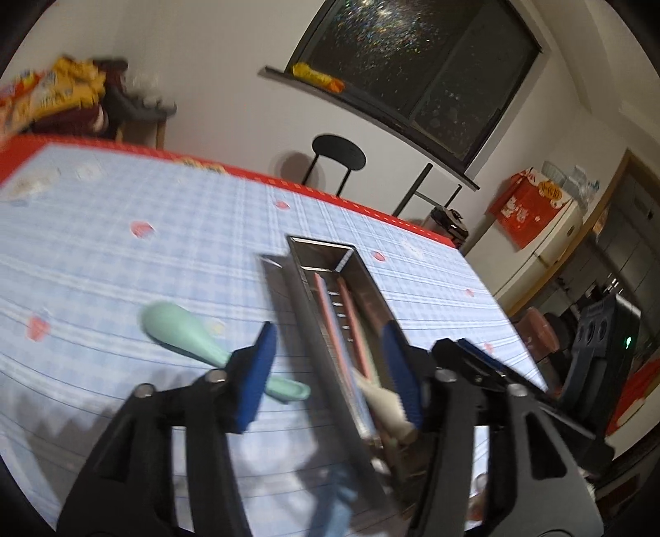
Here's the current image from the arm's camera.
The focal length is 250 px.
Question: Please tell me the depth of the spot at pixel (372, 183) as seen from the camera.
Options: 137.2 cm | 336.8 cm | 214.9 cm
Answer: 137.2 cm

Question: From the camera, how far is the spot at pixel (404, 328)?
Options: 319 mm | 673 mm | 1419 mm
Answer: 319 mm

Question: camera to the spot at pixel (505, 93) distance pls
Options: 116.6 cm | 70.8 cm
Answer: 116.6 cm

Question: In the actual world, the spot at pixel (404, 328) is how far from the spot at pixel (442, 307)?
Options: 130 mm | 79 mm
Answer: 130 mm

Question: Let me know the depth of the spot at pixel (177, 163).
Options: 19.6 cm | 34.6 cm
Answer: 34.6 cm

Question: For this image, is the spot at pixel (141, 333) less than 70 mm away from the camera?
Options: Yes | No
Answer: No

